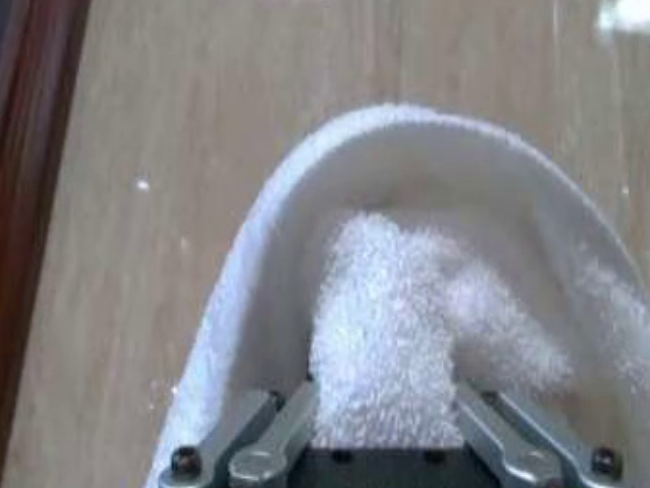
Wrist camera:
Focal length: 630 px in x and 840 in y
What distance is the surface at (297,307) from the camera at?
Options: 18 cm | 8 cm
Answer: 18 cm
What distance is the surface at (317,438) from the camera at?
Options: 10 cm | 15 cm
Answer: 15 cm
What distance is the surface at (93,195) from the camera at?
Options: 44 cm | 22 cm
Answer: 44 cm
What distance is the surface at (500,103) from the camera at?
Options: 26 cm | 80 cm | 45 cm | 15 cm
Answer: 45 cm
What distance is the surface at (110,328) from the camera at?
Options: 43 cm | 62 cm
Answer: 43 cm
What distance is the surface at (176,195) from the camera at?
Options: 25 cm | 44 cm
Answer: 44 cm
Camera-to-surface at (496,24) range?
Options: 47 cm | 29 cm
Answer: 47 cm
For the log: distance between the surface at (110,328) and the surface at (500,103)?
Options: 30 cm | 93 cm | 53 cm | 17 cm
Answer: 30 cm
